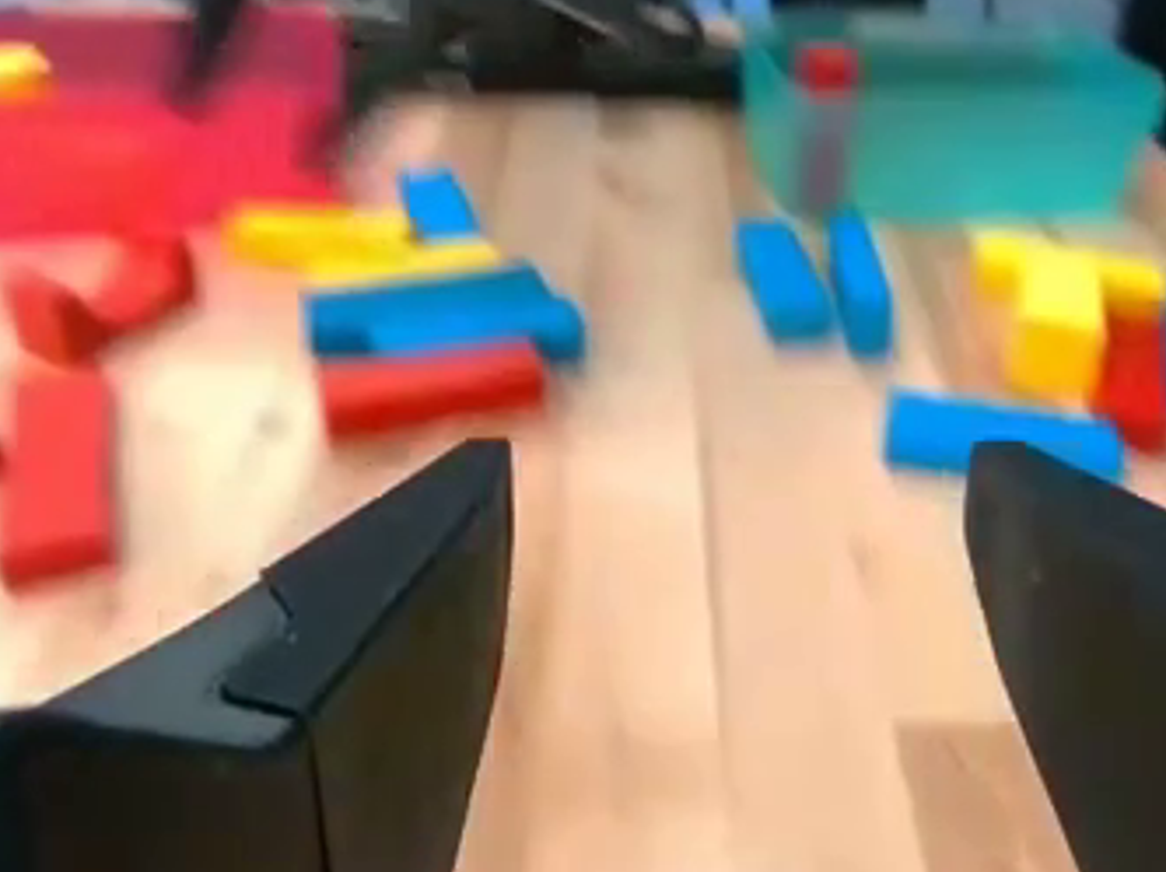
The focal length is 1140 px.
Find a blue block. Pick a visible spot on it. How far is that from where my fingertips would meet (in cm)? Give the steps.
Where the fingertips would meet: at (749, 496), depth ≈ 11.0 cm
Blue block: at (933, 425), depth ≈ 37.1 cm
Ahead = object depth − fingertip depth = 37.1 − 11.0 = 26.1 cm
Right of the fingertips ≈ 8.4 cm
Down from the fingertips ≈ 2.3 cm
Straight-line distance = √(ahead² + right² + down²) = √(26.1² + 8.4² + 2.3²) = 27.5 cm
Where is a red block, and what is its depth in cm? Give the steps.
Pixel: (54, 530)
Edge pixels: (8, 478), (110, 478)
Span in the image = 110 − 8 = 102 px
Actual span ≈ 2.9 cm
Depth = focal length × actual span / span in the image = 1140 × 2.9 / 102 = 32.4 cm
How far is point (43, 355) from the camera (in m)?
0.406
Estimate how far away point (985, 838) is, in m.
0.256
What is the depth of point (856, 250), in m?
0.459
